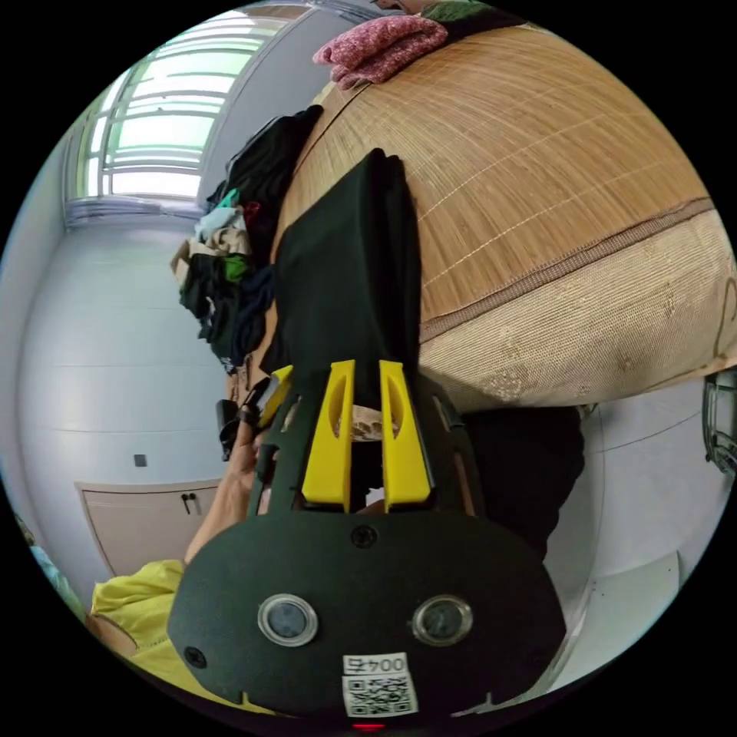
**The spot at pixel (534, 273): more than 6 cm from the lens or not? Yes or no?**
Yes.

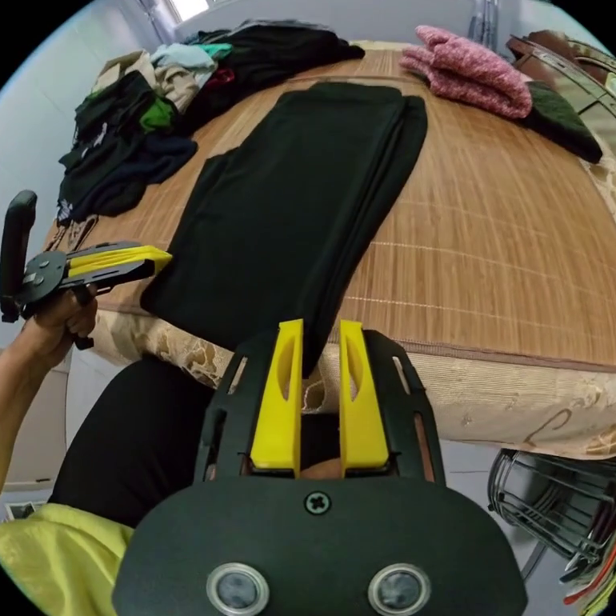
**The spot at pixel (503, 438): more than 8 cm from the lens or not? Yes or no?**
Yes.

